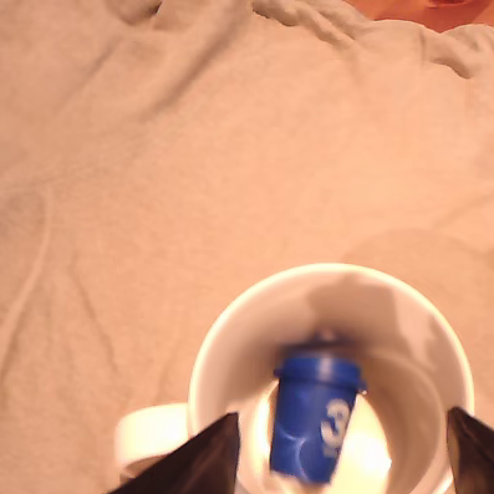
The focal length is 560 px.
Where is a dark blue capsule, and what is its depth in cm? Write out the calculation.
Pixel: (311, 419)
Edges: (314, 482), (321, 356)
Size in pixels = sqrt((321 - 314)^2 + (482 - 356)^2) = 126 px
True size: about 4.2 cm
Distance from the camera = focal length * true size / size in pixels = 560 * 4.2 / 126 = 18.7 cm
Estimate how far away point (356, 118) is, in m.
0.29
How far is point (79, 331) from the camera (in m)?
0.24
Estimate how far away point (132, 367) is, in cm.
23.8
